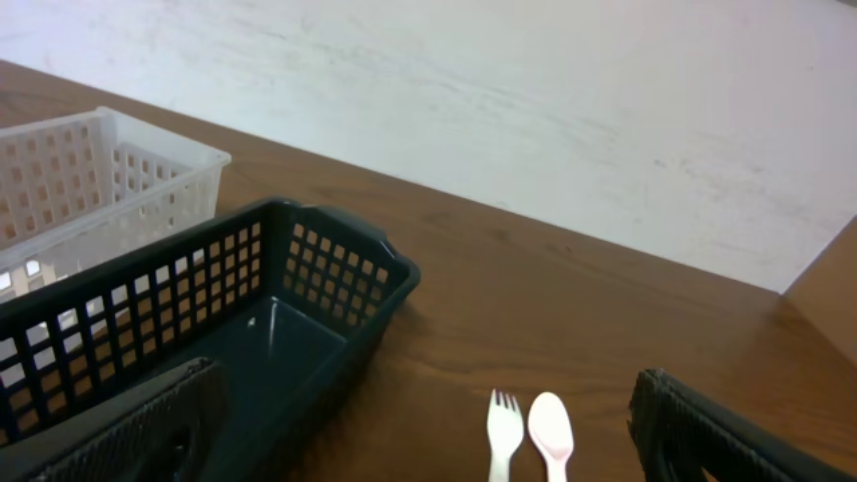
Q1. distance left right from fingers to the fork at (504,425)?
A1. 5.5 cm to the right.

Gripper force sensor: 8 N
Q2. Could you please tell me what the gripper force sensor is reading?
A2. 8 N

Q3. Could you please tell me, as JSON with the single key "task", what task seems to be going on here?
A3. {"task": "sorting cutlery into baskets"}

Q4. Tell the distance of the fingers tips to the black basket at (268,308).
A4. Roughly 27.2 cm.

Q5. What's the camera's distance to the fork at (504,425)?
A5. Roughly 30.6 cm.

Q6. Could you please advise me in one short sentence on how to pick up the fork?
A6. Close the gripper gently across its narrow handle and lift it straight up.

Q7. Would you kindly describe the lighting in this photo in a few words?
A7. Fairly dim, soft indoor lighting

